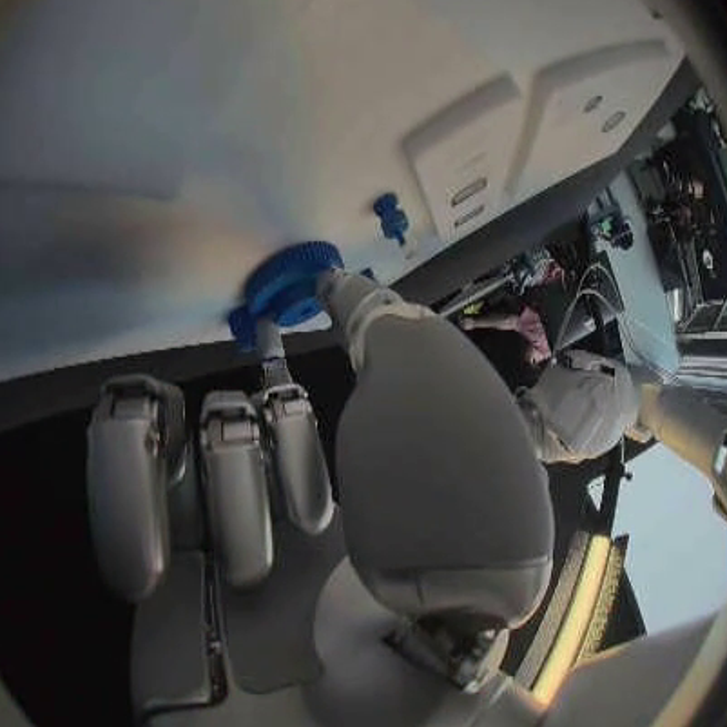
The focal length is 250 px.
farther from camera (the spot at pixel (265, 287) vs the spot at pixel (280, 135)): the spot at pixel (265, 287)
camera range to the spot at pixel (298, 156): 6.7 cm
shallower of the spot at pixel (281, 223) and the spot at pixel (251, 272): the spot at pixel (281, 223)
the spot at pixel (417, 138) distance from viewpoint: 7.9 cm
the spot at pixel (417, 138) ↔ the spot at pixel (281, 223) distance: 6.2 cm
spatial distance the spot at pixel (251, 272) to the spot at pixel (280, 135): 7.0 cm
